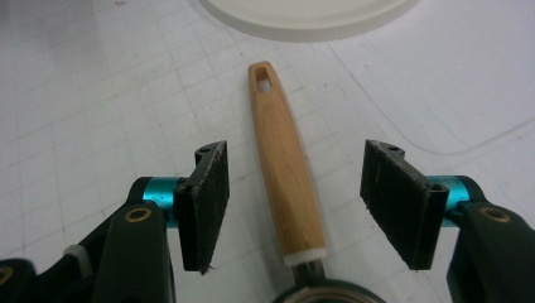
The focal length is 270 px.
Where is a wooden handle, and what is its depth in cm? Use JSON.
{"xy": [284, 169], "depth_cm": 13.7}
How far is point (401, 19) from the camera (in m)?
0.190
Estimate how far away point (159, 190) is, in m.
0.080
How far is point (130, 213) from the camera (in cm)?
6.9
